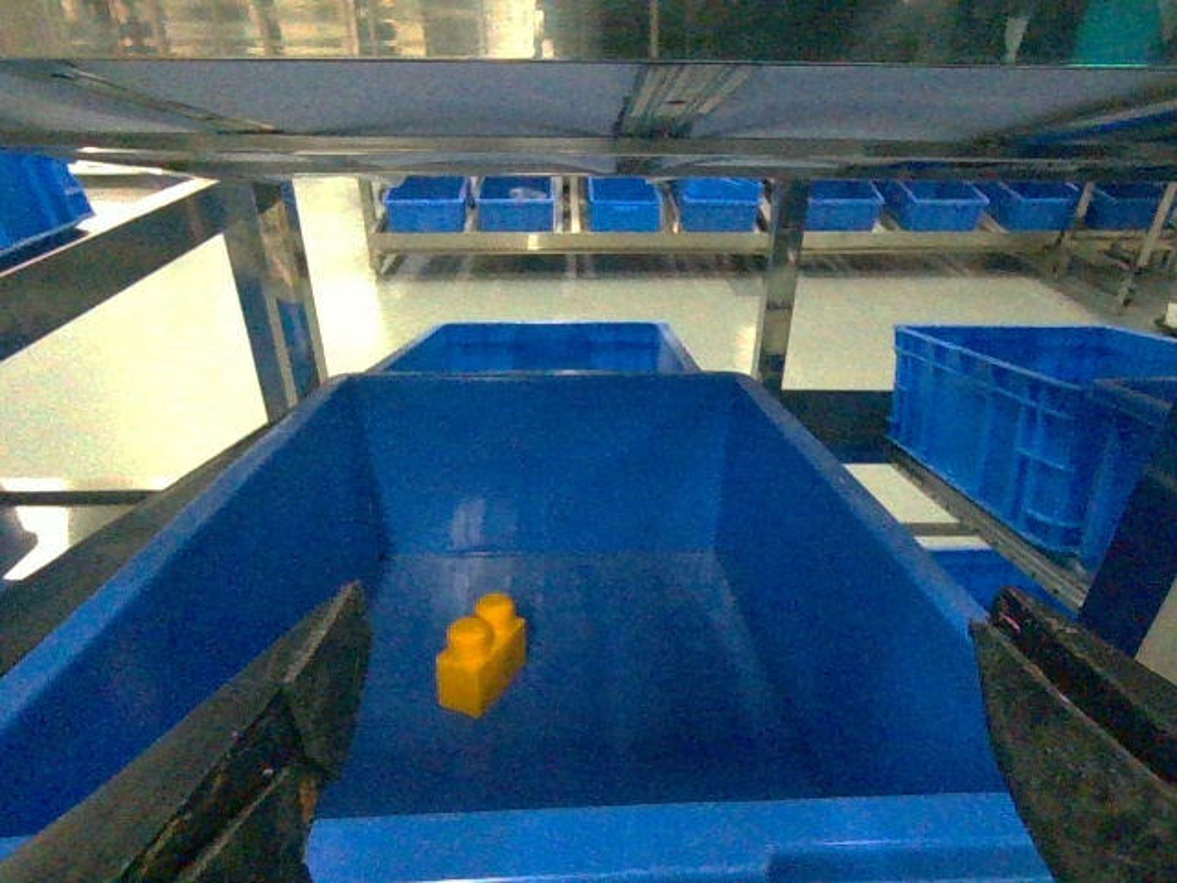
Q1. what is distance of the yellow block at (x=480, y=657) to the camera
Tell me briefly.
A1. Approximately 47.1 cm.

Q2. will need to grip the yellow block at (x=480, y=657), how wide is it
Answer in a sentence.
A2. It measures about 7.6 cm.

